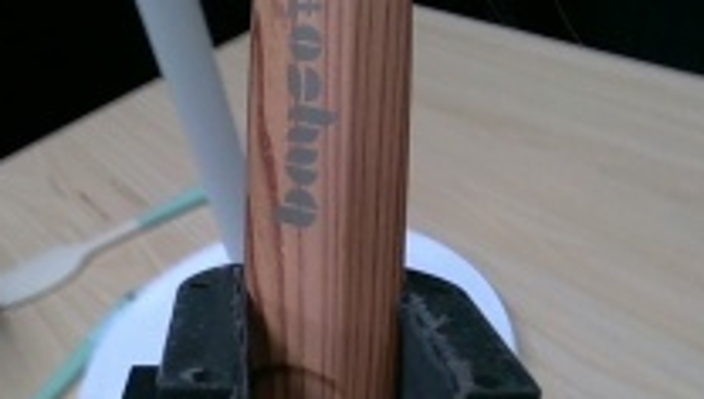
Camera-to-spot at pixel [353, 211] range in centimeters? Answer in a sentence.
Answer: In this image, the depth of the spot at pixel [353, 211] is roughly 8.6 centimeters.
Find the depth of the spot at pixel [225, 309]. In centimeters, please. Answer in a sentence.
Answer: Looking through the camera, the spot at pixel [225, 309] is about 8.2 centimeters away.
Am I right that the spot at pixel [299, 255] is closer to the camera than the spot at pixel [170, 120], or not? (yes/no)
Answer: yes
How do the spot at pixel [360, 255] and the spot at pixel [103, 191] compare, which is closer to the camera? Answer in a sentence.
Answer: Between the spot at pixel [360, 255] and the spot at pixel [103, 191], the one more in the foreground is the spot at pixel [360, 255].
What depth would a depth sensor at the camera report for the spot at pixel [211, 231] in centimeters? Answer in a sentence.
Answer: Measured from the camera, the spot at pixel [211, 231] is 45.1 centimeters away.
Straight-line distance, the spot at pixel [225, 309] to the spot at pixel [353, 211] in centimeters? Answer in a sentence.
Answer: The actual distance between the spot at pixel [225, 309] and the spot at pixel [353, 211] is close to 1.9 centimeters.
